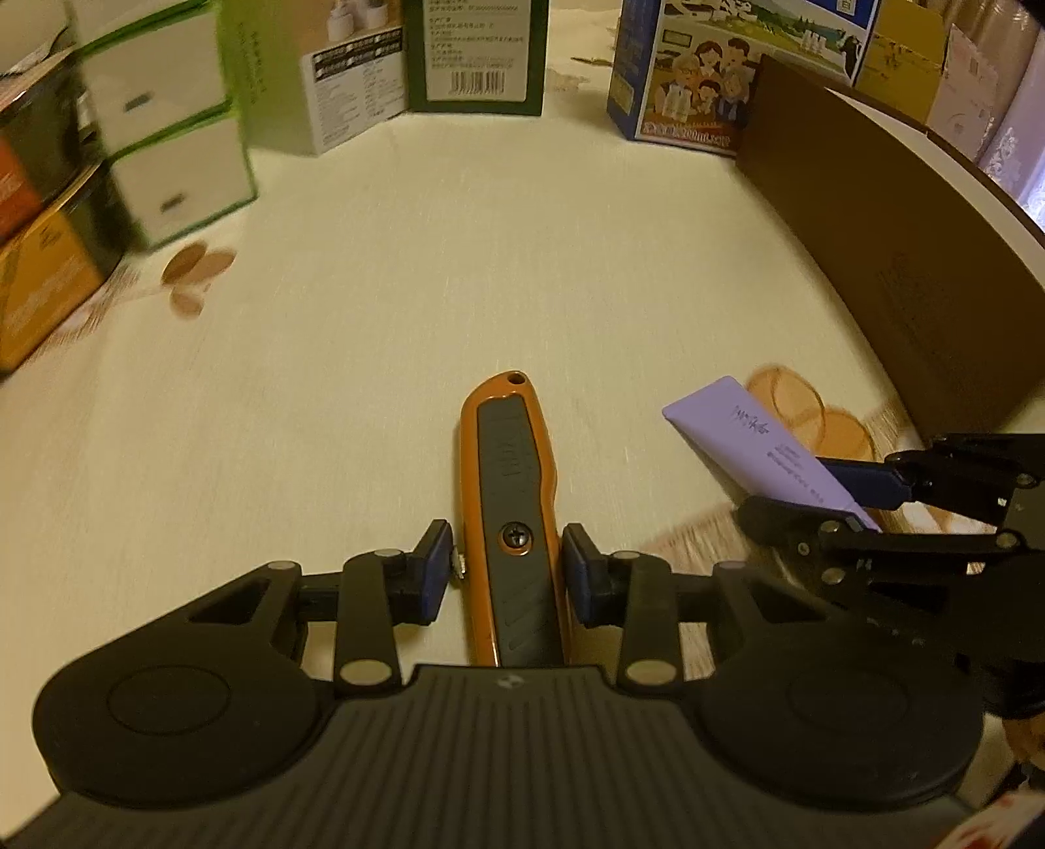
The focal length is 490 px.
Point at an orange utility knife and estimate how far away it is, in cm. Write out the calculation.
Location: (513, 497)
Endpoints: (463, 525), (554, 516)
Span in pixels = sqrt((554 - 463)^2 + (525 - 516)^2) = 91 px
True span: about 2.8 cm
Depth = focal length * true span / span in pixels = 490 * 2.8 / 91 = 15.1 cm
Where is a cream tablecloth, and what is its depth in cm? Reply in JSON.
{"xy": [391, 294], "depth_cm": 24.4}
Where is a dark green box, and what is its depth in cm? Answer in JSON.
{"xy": [477, 56], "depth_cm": 35.4}
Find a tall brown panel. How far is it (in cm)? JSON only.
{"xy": [902, 262], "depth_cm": 20.9}
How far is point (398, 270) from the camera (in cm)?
25.7
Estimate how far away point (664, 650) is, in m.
0.066
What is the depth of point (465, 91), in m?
0.384
